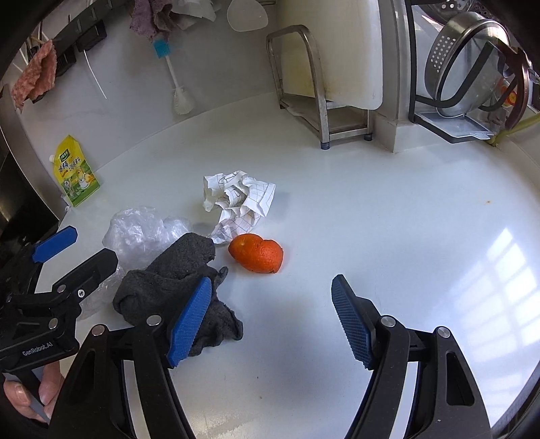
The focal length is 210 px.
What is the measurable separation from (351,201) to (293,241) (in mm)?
71

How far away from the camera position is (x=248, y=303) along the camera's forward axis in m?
0.15

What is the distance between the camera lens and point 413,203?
17.1 centimetres

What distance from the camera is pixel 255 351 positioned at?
0.403ft

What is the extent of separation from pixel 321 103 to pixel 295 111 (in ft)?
0.38

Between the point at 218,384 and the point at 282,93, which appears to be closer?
the point at 218,384

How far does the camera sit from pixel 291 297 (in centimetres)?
14.4

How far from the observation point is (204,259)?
139mm

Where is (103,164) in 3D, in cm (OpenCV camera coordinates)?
(-42.4, -16.6, 37.9)

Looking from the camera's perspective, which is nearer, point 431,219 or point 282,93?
point 431,219

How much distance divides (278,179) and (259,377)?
0.20m

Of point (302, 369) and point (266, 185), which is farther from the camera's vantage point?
point (266, 185)

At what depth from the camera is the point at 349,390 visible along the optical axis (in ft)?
0.31

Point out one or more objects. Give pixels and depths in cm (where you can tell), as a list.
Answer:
- orange peel (256, 253): 14.8 cm
- dark grey cloth (175, 280): 12.7 cm
- white counter (405, 219): 16.2 cm
- colander rack (476, 69)

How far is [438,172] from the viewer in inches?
7.49

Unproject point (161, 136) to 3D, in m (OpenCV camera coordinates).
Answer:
(-0.242, -0.207, 0.380)

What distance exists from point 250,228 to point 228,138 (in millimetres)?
229

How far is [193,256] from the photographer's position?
0.13 meters
